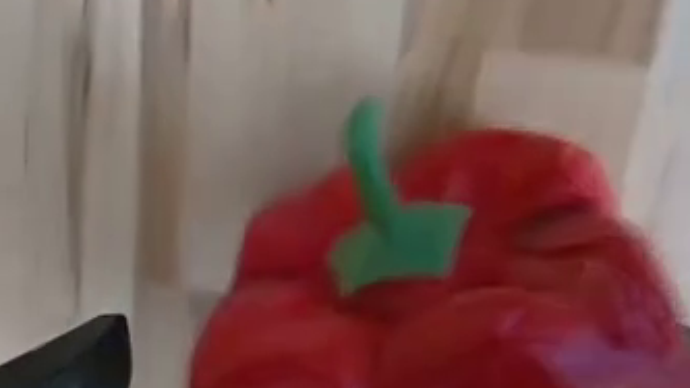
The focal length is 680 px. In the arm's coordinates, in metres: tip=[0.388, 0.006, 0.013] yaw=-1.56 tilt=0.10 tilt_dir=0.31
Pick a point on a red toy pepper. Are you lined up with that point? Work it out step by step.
Red toy pepper: pixel (456, 374)
Where the gripper would land: (387, 344)
Offset right in the picture ≈ 0.005 m
Offset up in the picture ≈ 0.012 m (as if seen from straight overhead; perspective puts the point's pixel below the landing spot)
Picture right, in the arm's axes = (cos(yaw), sin(yaw)) = (cos(-1.56), sin(-1.56)) = (0.011, -1.000)
Picture up, in the arm's axes = (-sin(yaw), cos(yaw)) = (1.000, 0.011)
Move = offset right * picture right + offset up * picture up = 0.005 * (0.011, -1.000) + 0.012 * (1.000, 0.011) = (0.012, -0.005) m
Goal = tip + move = (0.388, 0.006) + (0.012, -0.005) = (0.400, 0.001) m
Length of the move = sqrt(0.012^2 + (-0.005)^2) = 0.013 m
Lined up (within 0.02 m)? 0.013 < 0.02, so yes
